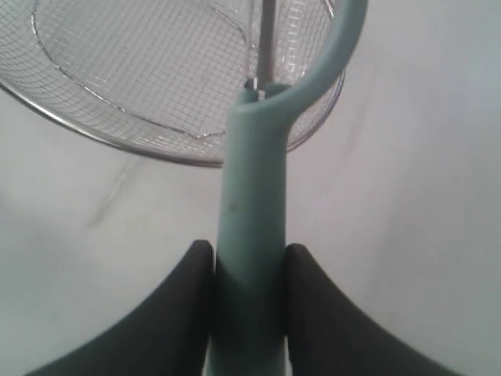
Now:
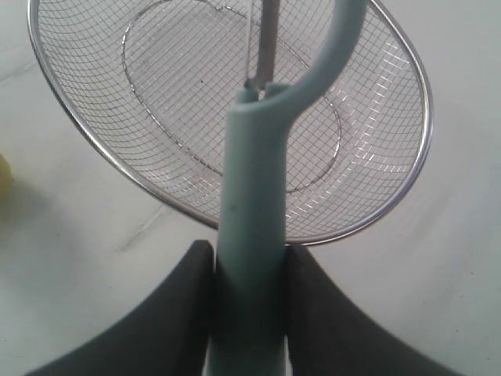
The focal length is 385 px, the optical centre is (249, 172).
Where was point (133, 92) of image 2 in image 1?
[58, 68]
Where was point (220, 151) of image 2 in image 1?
[165, 109]
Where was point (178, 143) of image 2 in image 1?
[121, 109]
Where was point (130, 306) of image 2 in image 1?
[119, 268]
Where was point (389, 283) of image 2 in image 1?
[338, 183]
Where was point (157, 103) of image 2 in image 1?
[87, 74]
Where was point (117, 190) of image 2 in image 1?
[72, 166]
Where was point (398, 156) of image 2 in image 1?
hidden
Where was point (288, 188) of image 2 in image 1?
hidden
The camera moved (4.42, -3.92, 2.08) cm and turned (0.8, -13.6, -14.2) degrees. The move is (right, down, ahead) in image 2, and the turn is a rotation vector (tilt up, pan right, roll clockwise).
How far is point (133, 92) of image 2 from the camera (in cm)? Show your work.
Match in image 1: (58, 68)
Lens distortion: small
Without the rotation = (58, 68) rotated by (-0.8, 13.6, 14.2) degrees = (189, 52)
Disparity in x = 189 − 133 = 56 px
Pixels from centre = 189 − 249 = -60 px
Depth = (focal length × move right − pixels from centre × move ahead) / disparity = (385 × 4.42 − (-60) × 2.08) / 56 = (1701.7 − (-124.8)) / 56 = 1826.5 / 56 = 32.6 cm
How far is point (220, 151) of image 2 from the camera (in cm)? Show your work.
Match in image 1: (165, 109)
Lens distortion: small
Without the rotation = (165, 109) rotated by (-0.8, 13.6, 14.2) degrees = (274, 108)
Disparity in x = 274 − 220 = 54 px
Pixels from centre = 274 − 249 = 25 px
Depth = (focal length × move right − pixels from centre × move ahead) / disparity = (385 × 4.42 − 25 × 2.08) / 54 = (1701.7 − 52) / 54 = 1649.7 / 54 = 30.6 cm
